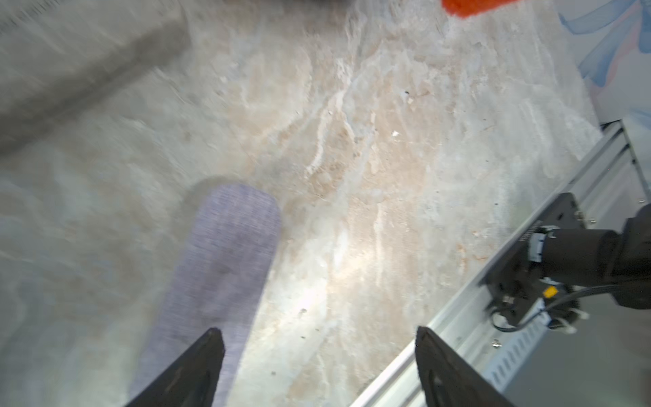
The depth of the surface at (385, 270) is 9.1 inches.
By my estimate, the surface at (529, 55) is 13.0 inches from the camera.
From the camera's viewpoint, the farther of the surface at (377, 132) and the surface at (302, 242) is the surface at (377, 132).
